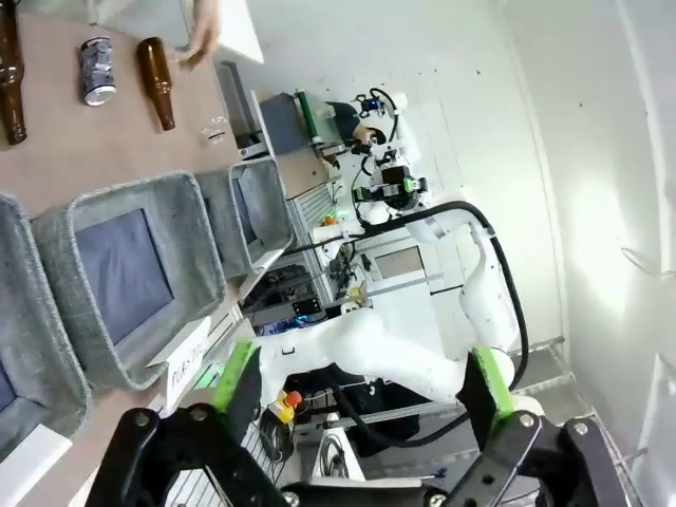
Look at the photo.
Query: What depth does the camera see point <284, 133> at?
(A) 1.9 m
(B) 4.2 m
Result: A
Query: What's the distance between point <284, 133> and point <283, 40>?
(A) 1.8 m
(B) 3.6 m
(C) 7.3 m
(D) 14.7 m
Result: A
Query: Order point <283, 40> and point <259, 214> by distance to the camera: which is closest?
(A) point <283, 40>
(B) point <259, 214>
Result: B
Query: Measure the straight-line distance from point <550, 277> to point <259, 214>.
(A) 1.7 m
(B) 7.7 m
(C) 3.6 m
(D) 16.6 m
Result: C
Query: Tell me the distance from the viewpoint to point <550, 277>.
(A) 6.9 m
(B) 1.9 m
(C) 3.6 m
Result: C
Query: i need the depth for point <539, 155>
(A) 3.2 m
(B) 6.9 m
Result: A
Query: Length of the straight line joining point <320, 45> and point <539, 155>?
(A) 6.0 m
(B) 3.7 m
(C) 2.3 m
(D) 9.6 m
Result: C
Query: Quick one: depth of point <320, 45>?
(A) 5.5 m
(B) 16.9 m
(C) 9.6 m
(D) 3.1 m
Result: D
